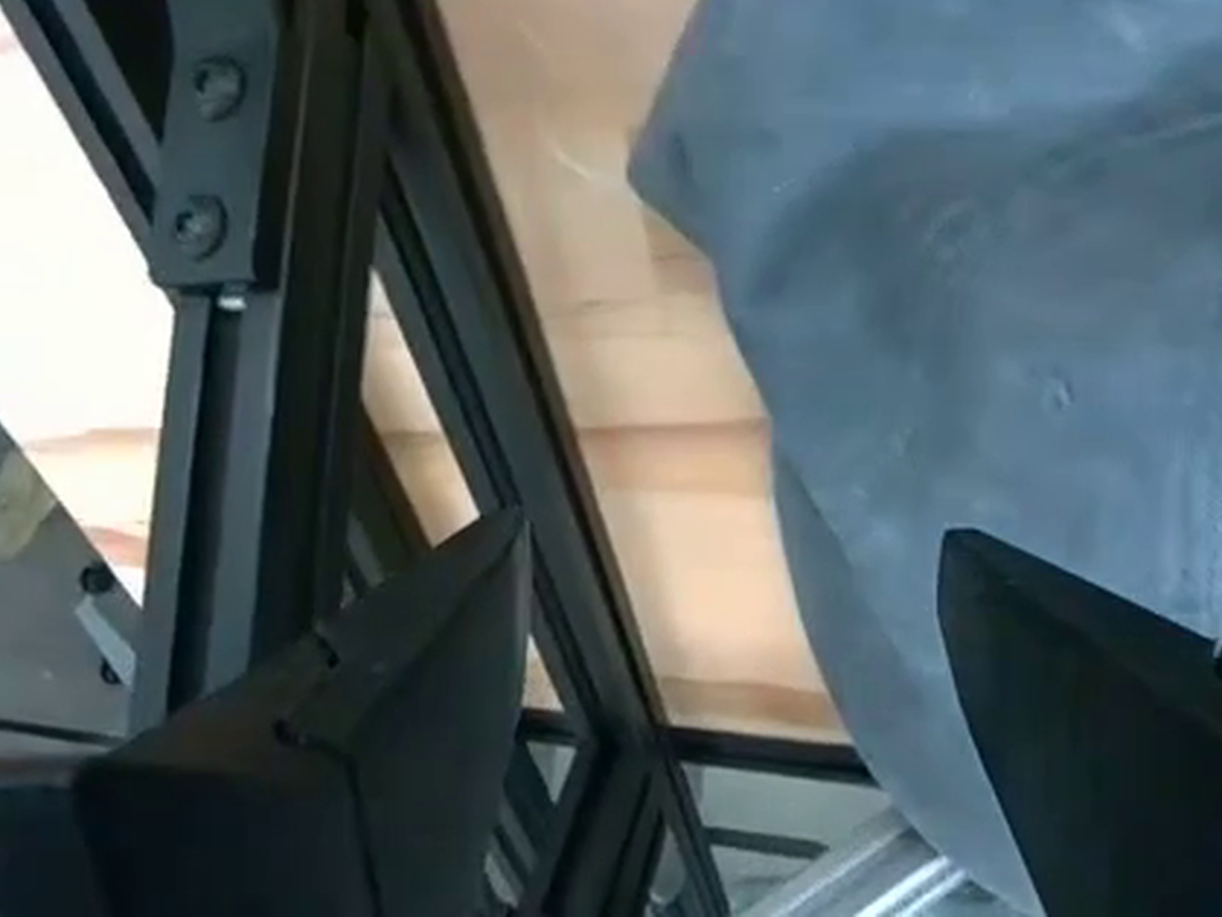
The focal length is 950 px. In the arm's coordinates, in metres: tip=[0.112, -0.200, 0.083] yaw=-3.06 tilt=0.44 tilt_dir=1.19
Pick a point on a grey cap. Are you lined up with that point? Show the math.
Grey cap: at (1104, 149)
Spot straight below the gripper: (803, 206)
Offset right in the image ≈ 0.046 m
Offset up in the image ≈ 0.014 m
Image right, in the arm's axes = (cos(yaw), sin(yaw)) = (cos(-3.06), sin(-3.06)) = (-0.997, -0.082)
Image up, in the arm's axes = (-sin(yaw), cos(yaw)) = (0.082, -0.997)
Move = offset right × image right + offset up × image up = 0.046 × (-0.997, -0.082) + 0.014 × (0.082, -0.997) = (-0.045, -0.018) m
Target = tip + move = (0.112, -0.200) + (-0.045, -0.018) = (0.067, -0.218) m
Length of the move = √((-0.045)² + (-0.018)²) = 0.048 m
Lined up (within 0.02 m)? 0.048 ≥ 0.02, so no
